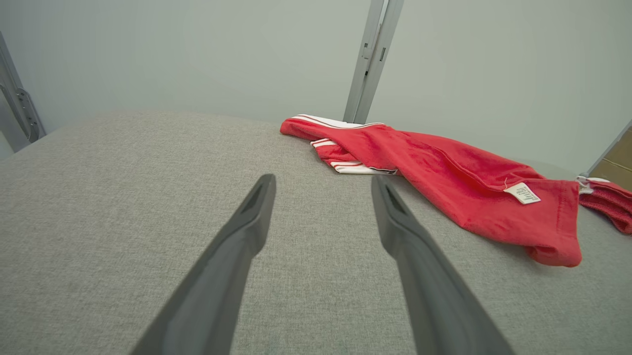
Which is nearer in depth, point (223, 43) or point (331, 327)? Answer: point (331, 327)
How far is point (152, 186) from me, looking through this camera? In centimetres, please. Round it. Answer: about 25 cm
I'd like the distance from the camera to point (263, 101). In centimetres, please. Round it. Answer: about 72 cm
What depth would a depth sensor at the camera report for point (107, 323)? In centimetres, please. Round it. Answer: about 15 cm
